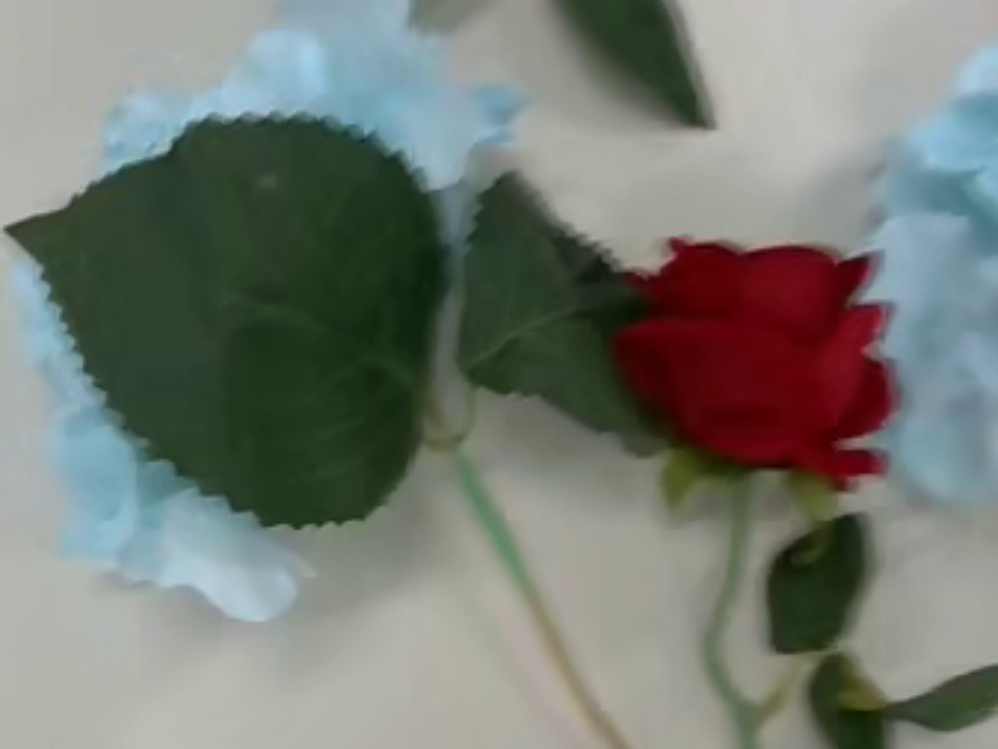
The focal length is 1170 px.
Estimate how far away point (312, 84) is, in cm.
25.8
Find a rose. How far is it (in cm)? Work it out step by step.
Position in the image: (783, 353)
Opposite edges: (737, 461), (784, 247)
Span in the image = √((784 − 737)² + (461 − 247)²) = 219 px
Actual span ≈ 5.8 cm
Distance from the camera = focal length × actual span ÷ span in the image = 1170 × 5.8 ÷ 219 = 31.0 cm
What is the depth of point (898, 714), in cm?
34.6
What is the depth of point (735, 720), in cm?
35.8
